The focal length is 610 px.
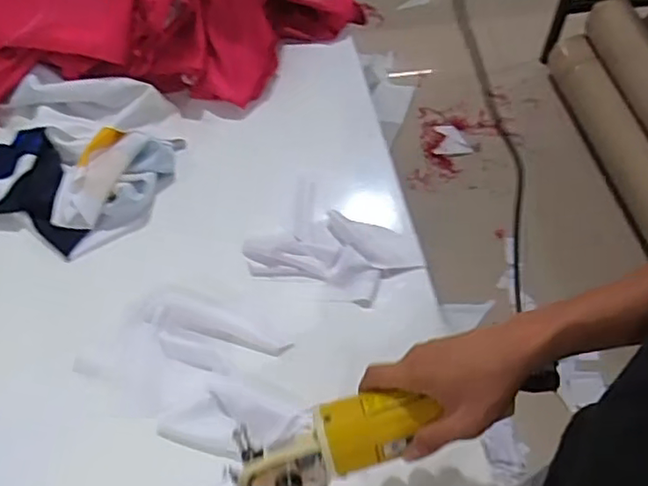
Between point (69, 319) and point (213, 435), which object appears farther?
point (69, 319)

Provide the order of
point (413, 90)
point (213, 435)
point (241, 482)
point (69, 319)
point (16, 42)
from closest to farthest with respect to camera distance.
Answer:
1. point (241, 482)
2. point (213, 435)
3. point (69, 319)
4. point (16, 42)
5. point (413, 90)

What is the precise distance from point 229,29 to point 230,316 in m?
0.425

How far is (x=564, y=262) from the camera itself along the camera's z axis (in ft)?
6.505

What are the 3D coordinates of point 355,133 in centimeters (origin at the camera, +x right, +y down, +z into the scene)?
(4.7, -16.1, 90.1)

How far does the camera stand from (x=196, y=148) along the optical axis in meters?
0.842

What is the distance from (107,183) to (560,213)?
163.0 cm

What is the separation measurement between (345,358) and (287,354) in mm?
62

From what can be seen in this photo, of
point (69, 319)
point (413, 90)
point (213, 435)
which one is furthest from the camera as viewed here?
point (413, 90)

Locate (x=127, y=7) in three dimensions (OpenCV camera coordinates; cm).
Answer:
(-25.7, -30.8, 81.2)

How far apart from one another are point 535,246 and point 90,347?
1616 mm

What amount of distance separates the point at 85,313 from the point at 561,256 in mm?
1669

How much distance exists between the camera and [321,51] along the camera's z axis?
3.107ft

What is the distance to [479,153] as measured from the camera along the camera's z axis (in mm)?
1916

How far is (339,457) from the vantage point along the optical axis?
0.495 m

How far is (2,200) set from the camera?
75.7 cm

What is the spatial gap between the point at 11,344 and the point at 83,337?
0.077 metres

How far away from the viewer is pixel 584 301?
487mm

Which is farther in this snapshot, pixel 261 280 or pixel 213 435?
pixel 261 280

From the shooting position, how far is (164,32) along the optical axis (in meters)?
0.827

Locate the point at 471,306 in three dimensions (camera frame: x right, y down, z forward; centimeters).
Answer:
(37.8, 16.2, 154.8)

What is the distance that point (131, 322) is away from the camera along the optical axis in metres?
0.680

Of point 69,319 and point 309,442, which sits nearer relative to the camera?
point 309,442
